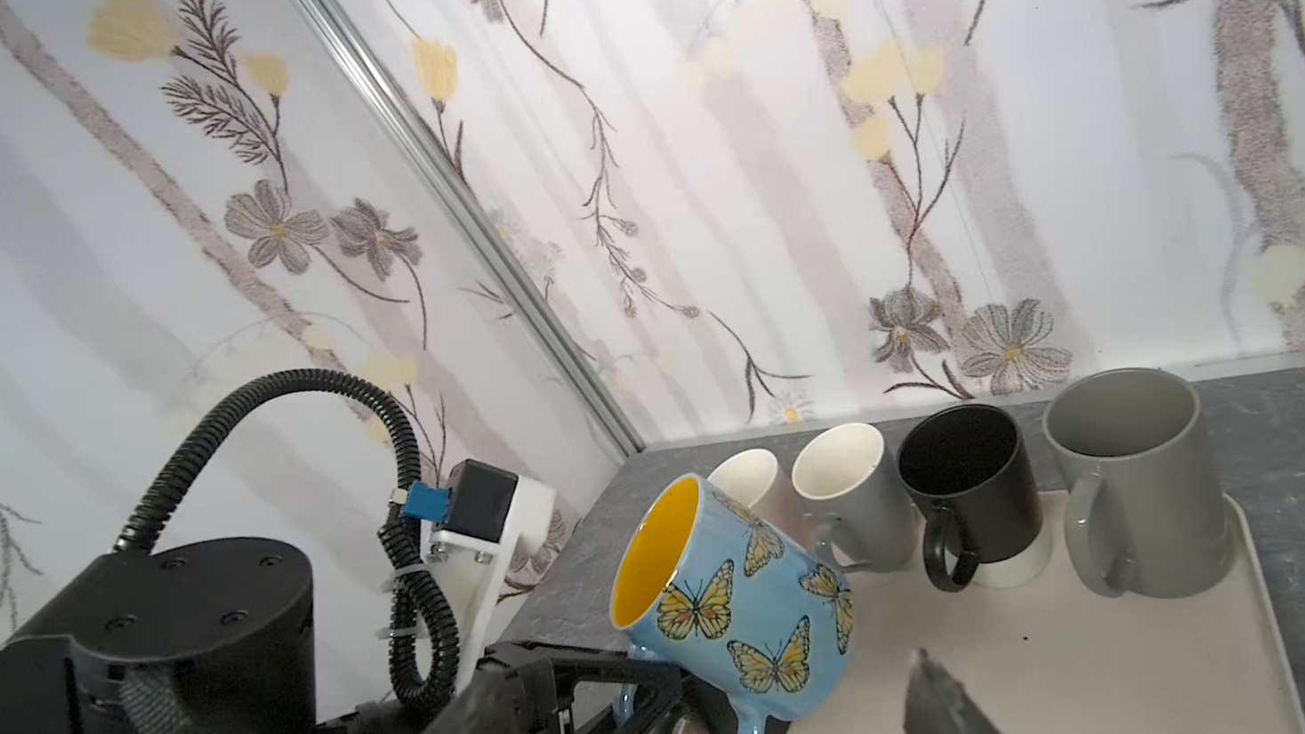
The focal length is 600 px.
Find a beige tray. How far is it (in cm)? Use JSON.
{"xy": [1125, 726], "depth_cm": 33.9}
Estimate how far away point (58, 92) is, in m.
0.56
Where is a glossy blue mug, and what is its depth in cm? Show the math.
Position in the image: (738, 588)
Edge pixels: (615, 576), (810, 711)
Apparent size = √((810 − 615)² + (711 − 576)²) = 237 px
Physical size ≈ 12.3 cm
Distance = focal length × physical size ÷ apparent size = 600 × 12.3 ÷ 237 = 31.1 cm
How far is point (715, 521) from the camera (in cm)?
29.8
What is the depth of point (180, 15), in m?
0.63
